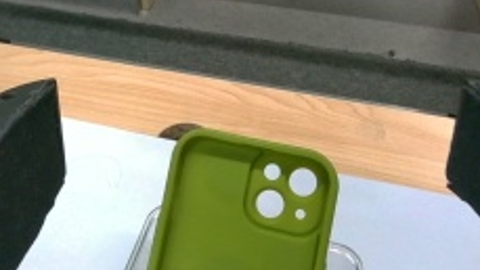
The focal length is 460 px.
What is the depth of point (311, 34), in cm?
151.6
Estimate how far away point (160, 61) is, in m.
1.426
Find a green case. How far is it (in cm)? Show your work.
Location: (240, 256)
Endpoints: (159, 222), (325, 254)
Apparent size = √((325 - 159)² + (254 - 222)²) = 169 px
Physical size ≈ 7.5 cm
Depth = focal length × physical size / apparent size = 460 × 7.5 / 169 = 20.4 cm
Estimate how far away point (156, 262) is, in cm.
20.5
